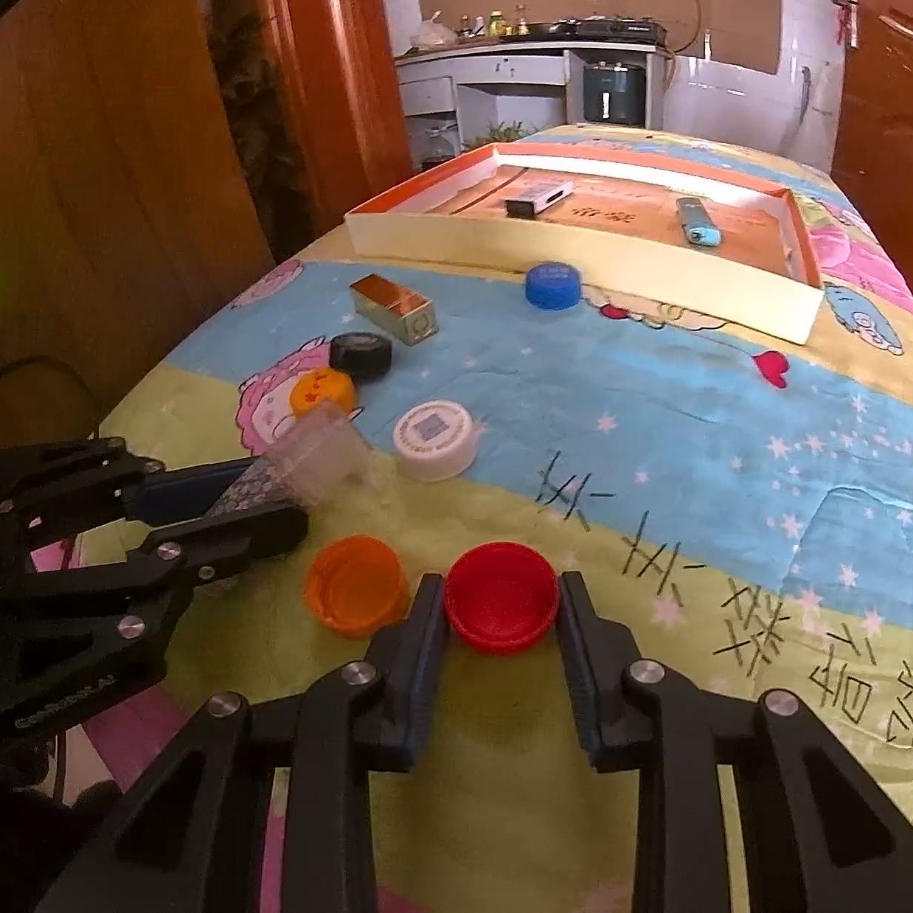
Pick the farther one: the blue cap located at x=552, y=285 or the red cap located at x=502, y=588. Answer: the blue cap
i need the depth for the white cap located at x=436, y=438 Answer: roughly 15.7 centimetres
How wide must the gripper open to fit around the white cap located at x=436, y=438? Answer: roughly 2.9 centimetres
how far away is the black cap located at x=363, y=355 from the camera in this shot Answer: roughly 18.8 centimetres
